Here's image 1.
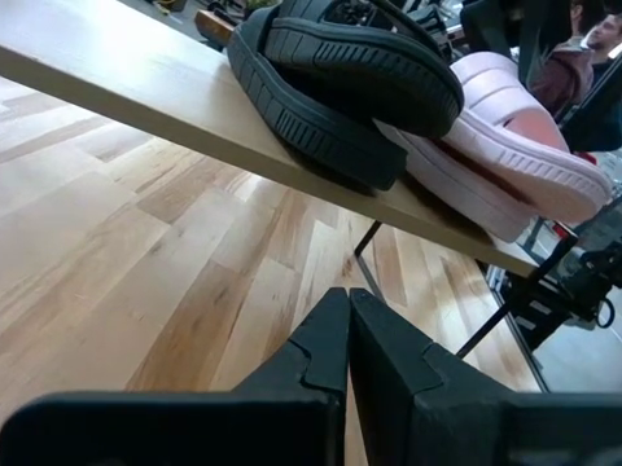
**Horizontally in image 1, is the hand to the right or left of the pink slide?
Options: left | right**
left

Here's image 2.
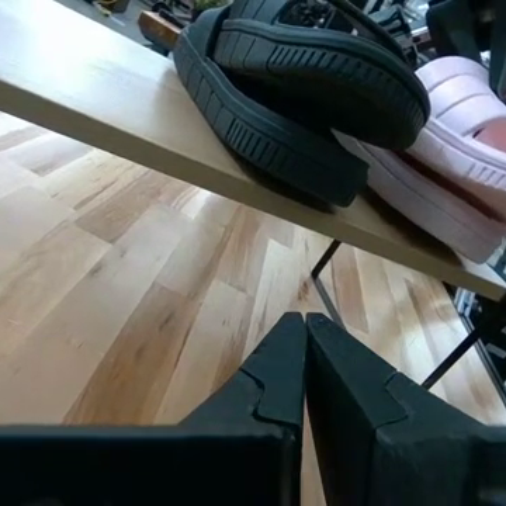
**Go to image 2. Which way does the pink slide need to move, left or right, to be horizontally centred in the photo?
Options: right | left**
left

